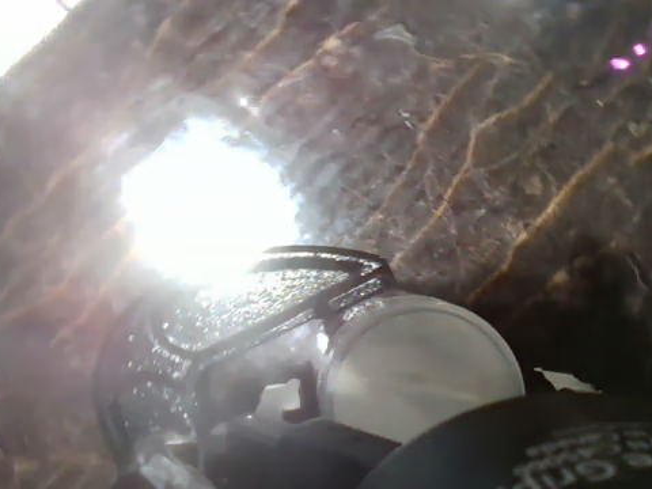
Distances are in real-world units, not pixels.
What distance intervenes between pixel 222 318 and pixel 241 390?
3.6 cm

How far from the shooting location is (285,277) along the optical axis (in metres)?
0.260

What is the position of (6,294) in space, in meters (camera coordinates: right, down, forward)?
(-0.140, 0.022, 0.266)

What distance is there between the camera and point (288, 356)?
271 millimetres

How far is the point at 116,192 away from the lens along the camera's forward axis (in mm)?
270

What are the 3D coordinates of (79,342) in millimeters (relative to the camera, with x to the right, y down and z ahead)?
(-109, 43, 268)

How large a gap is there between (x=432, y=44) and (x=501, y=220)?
0.281ft

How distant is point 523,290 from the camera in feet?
0.927

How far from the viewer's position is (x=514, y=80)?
0.931 feet

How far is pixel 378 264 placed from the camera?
10.28 inches

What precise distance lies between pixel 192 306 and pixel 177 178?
5.8 cm

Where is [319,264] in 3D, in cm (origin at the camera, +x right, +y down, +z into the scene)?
(-0.3, 0.8, 25.9)

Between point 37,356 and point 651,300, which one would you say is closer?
point 37,356

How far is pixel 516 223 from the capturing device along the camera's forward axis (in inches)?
11.13

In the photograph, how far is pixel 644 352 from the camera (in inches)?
11.29

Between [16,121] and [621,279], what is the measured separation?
0.280m

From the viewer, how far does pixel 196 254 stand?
10.72 inches

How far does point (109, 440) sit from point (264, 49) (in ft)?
0.599

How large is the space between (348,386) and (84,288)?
0.132 metres

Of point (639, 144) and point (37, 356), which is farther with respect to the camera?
point (639, 144)
